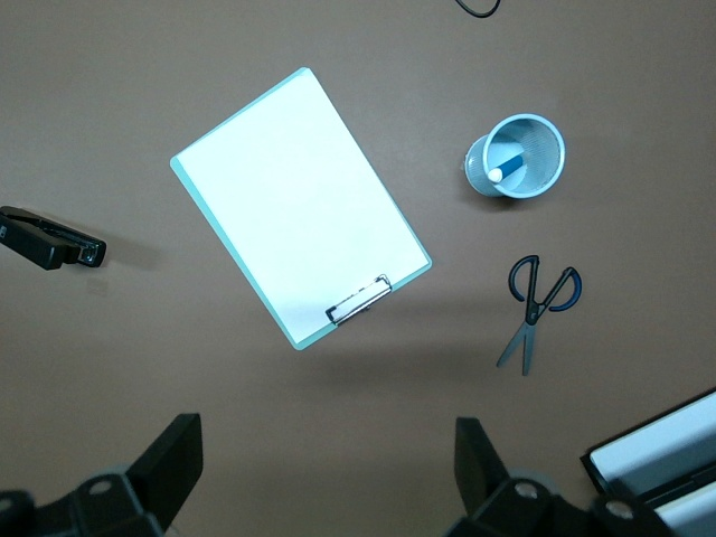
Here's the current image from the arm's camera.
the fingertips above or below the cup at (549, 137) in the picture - Below
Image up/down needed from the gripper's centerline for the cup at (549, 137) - Up
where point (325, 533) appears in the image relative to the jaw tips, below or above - Below
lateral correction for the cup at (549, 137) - Right 0.222 m
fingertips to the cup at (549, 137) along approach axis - 0.329 m
